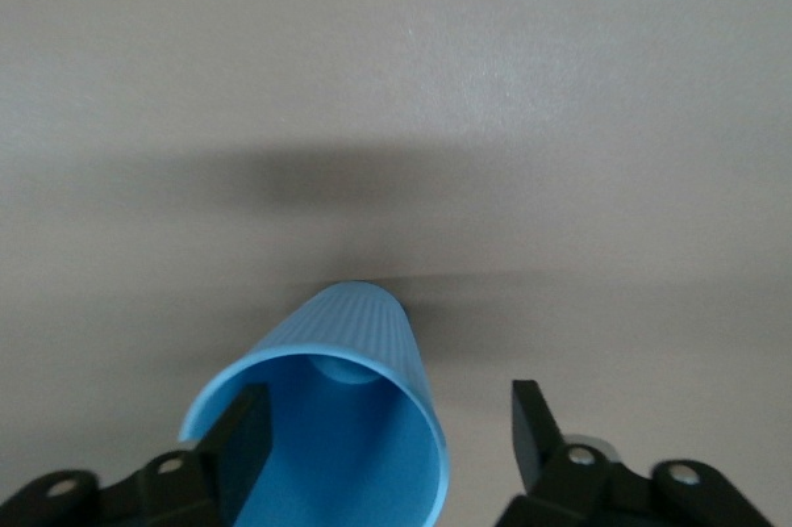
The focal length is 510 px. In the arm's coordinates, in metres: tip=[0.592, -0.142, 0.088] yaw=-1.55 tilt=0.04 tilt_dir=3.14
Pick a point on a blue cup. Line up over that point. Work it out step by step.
Blue cup: at (358, 460)
Going straight down, the gripper lands at: (399, 320)
Gap right in the image ≈ -0.017 m
Gap up in the image ≈ -0.050 m
Image right, in the arm's axes = (cos(yaw), sin(yaw)) = (cos(-1.55), sin(-1.55)) = (0.021, -1.000)
Image up, in the arm's axes = (-sin(yaw), cos(yaw)) = (1.000, 0.021)
Move = gap right * image right + gap up * image up = -0.017 * (0.021, -1.000) + (-0.050) * (1.000, 0.021) = (-0.050, 0.016) m
New position = tip + move = (0.592, -0.142) + (-0.050, 0.016) = (0.542, -0.126) m
Length of the move = sqrt((-0.050)^2 + 0.016^2) = 0.052 m
Lined up to begin with (within 0.02 m)? 0.052 >= 0.02, so no
